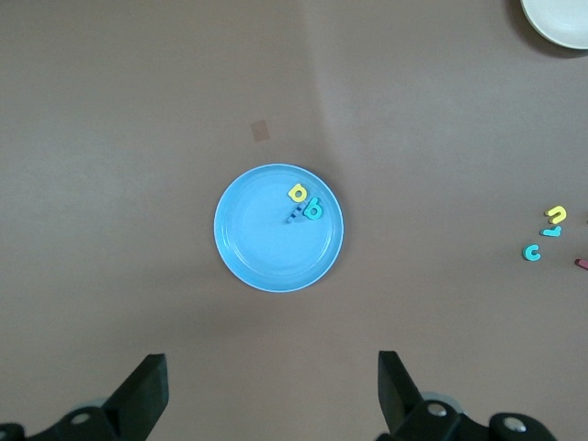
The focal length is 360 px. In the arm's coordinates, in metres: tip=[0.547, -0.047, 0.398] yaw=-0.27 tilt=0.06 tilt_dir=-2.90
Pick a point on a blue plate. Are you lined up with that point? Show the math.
Blue plate: pixel (266, 253)
Where the gripper would land: (304, 233)
Offset right in the image ≈ -0.060 m
Offset up in the image ≈ -0.030 m
Image right, in the arm's axes = (cos(yaw), sin(yaw)) = (cos(-0.27), sin(-0.27)) = (0.964, -0.267)
Image up, in the arm's axes = (-sin(yaw), cos(yaw)) = (0.267, 0.964)
Move = offset right × image right + offset up × image up = -0.060 × (0.964, -0.267) + (-0.030) × (0.267, 0.964) = (-0.066, -0.013) m
Target = tip + move = (0.547, -0.047) + (-0.066, -0.013) = (0.481, -0.060) m
Length of the move = √((-0.066)² + (-0.013)²) = 0.067 m
Lined up (within 0.02 m)? 0.067 ≥ 0.02, so no
